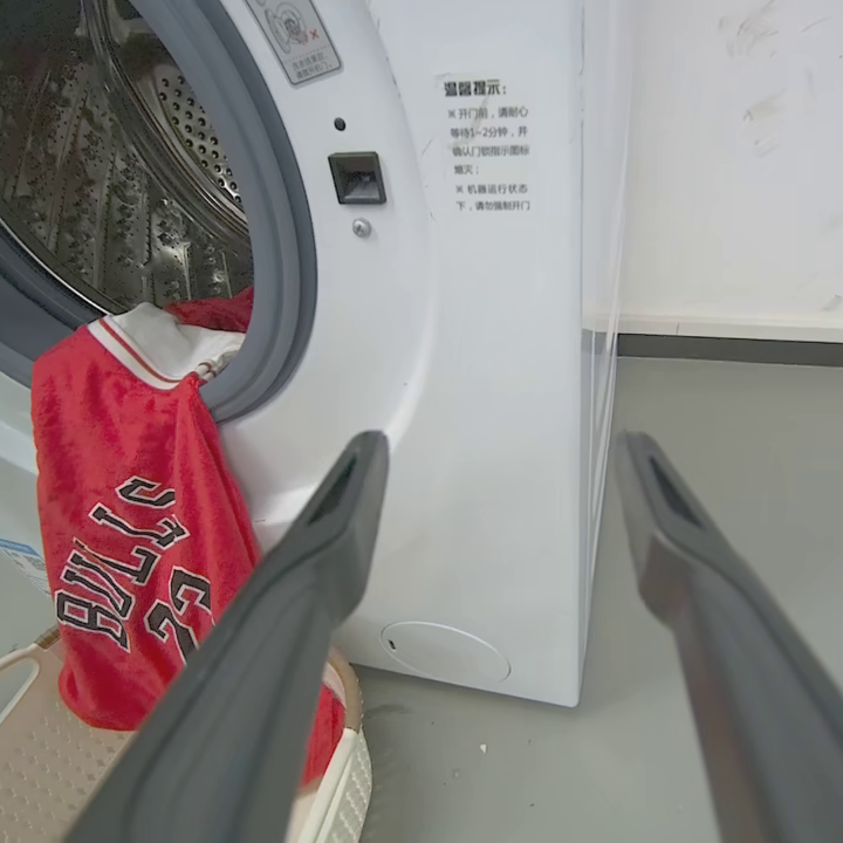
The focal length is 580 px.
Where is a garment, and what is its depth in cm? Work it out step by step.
Location: (149, 536)
Edge pixels: (40, 515), (245, 509)
Size in pixels = sqrt((245 - 40)^2 + (515 - 509)^2) = 205 px
Physical size ≈ 14.7 cm
Depth = focal length * physical size / size in pixels = 580 * 14.7 / 205 = 41.6 cm
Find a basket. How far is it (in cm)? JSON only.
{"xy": [13, 794], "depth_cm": 43.3}
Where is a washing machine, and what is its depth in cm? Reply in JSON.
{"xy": [40, 162], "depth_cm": 56.2}
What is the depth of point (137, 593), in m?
0.427
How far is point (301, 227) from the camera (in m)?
0.275
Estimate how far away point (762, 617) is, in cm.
7.2
